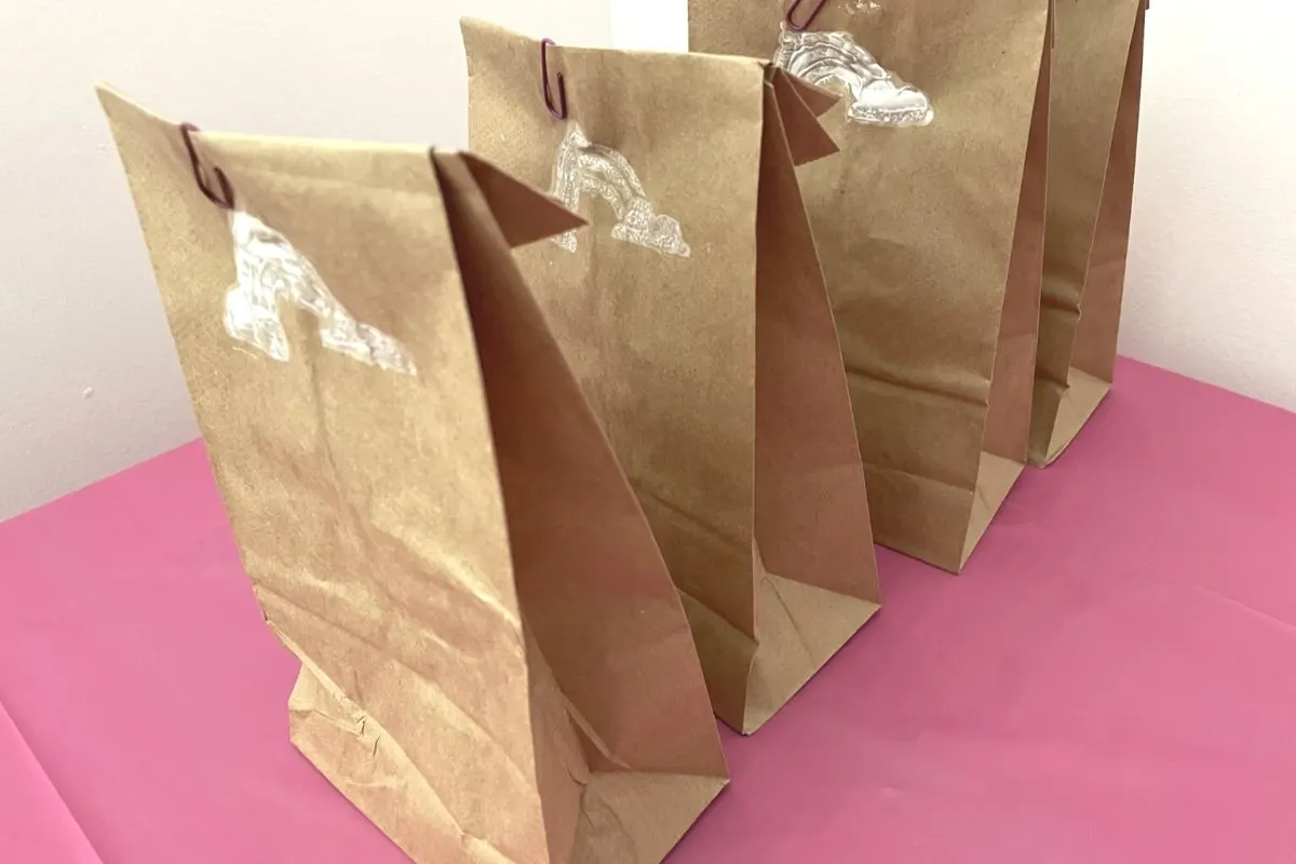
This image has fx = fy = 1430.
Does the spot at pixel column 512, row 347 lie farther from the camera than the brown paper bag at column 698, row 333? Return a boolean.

false

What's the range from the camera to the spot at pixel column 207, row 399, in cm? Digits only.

54.5

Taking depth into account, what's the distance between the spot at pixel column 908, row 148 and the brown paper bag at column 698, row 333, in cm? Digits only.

13.9

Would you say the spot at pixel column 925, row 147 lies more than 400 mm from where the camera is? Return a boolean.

true

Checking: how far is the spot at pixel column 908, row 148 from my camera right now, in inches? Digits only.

24.1

